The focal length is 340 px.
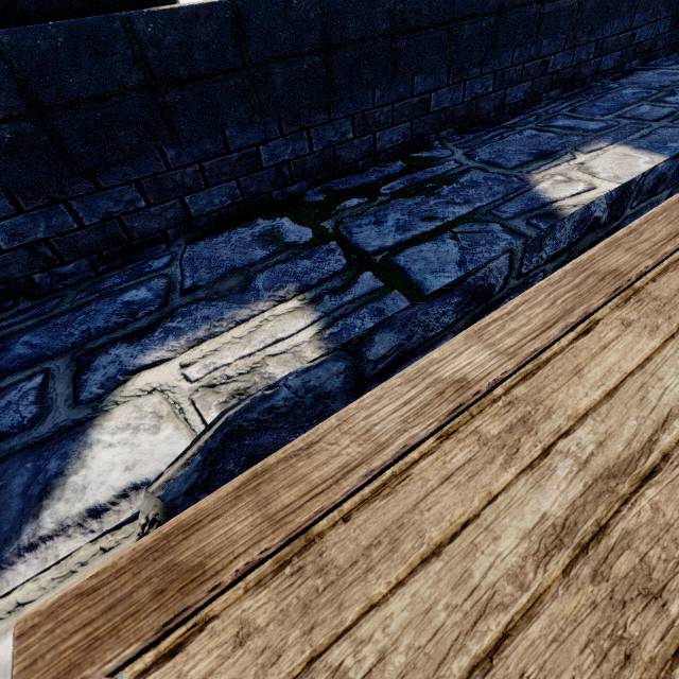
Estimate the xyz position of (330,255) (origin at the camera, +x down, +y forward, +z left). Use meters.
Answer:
(-0.45, 1.80, 0.05)

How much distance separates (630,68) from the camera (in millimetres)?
3902

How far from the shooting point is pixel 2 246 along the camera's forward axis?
5.68 feet

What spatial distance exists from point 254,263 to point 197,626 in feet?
4.95

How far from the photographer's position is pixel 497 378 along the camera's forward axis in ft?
3.54

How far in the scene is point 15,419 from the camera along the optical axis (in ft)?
4.09

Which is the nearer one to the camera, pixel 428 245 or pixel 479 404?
pixel 479 404

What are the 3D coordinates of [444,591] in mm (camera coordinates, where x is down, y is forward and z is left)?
(552, 743, -229)

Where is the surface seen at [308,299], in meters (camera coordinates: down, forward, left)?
(-0.18, 1.54, 0.14)

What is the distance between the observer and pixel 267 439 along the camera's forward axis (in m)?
1.39

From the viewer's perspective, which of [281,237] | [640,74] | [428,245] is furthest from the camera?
[640,74]

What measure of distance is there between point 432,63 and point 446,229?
5.18ft

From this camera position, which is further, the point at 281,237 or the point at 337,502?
the point at 281,237

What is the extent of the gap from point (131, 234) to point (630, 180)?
298 cm

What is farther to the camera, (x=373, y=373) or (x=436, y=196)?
(x=436, y=196)

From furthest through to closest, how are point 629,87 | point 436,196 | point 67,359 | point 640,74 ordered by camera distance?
point 640,74, point 629,87, point 436,196, point 67,359

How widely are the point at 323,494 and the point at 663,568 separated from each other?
76cm

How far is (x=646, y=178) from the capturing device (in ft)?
6.96

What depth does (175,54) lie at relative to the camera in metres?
1.70

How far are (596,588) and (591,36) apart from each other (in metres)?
4.68

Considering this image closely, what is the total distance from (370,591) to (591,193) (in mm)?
2273

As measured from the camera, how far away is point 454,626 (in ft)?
2.30

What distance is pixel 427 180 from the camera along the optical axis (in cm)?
234
